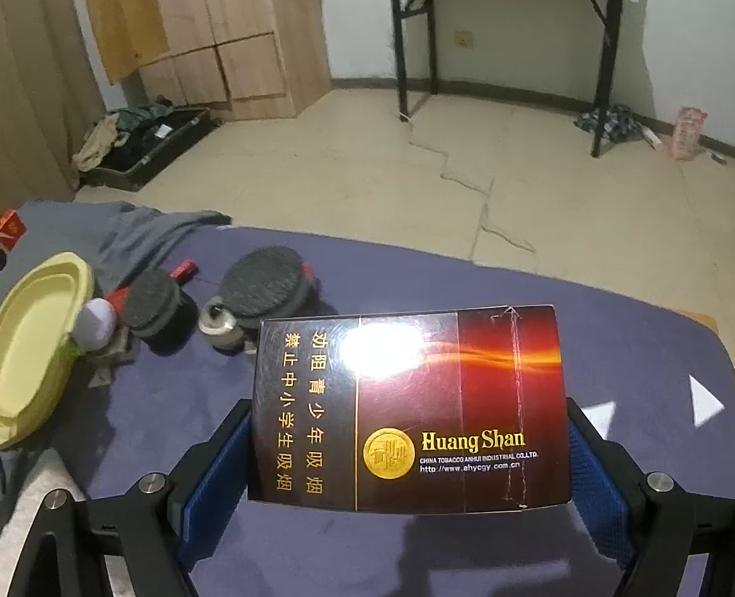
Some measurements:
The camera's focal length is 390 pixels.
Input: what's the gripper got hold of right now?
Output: it's holding a dark red huang shan cigarette box between its jaws.
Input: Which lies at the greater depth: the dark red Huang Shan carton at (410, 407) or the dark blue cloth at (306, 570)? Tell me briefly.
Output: My answer is the dark blue cloth.
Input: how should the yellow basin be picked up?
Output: grip it by the rim
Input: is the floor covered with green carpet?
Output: no, the floor is beige and looks tiled.
